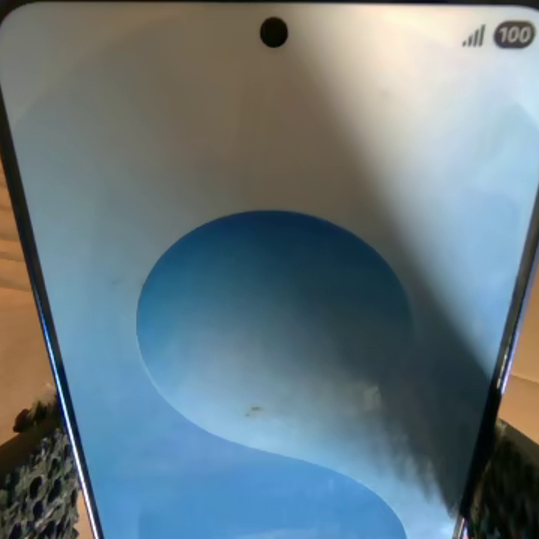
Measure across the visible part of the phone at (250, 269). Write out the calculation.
Actual span ≈ 7.7 cm
Endpoints: (29, 269), (532, 269)
Apparent span = 532 - 29 = 503 px
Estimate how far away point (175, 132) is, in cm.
6.7
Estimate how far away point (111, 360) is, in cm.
8.1
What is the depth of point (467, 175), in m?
0.067
